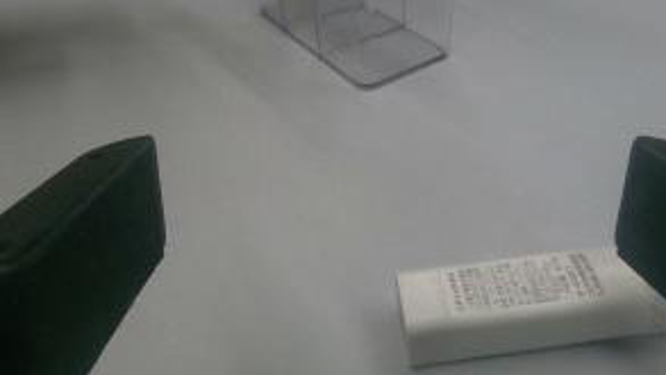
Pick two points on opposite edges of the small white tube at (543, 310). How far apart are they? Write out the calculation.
Real size ≈ 2.4 cm
Edges: (536, 254), (549, 347)
Size in the image = √((549 - 536)² + (347 - 254)²) = 94 px
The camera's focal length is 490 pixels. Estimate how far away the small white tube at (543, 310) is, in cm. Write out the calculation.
Distance = focal length × real size / size in the image = 490 × 2.4 / 94 = 12.5 cm
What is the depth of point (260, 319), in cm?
15.2
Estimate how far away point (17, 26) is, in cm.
33.8
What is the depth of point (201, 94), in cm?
25.5
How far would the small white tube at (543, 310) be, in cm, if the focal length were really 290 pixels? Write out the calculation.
Distance = focal length × real size / size in the image = 290 × 2.4 / 94 = 7.4 cm
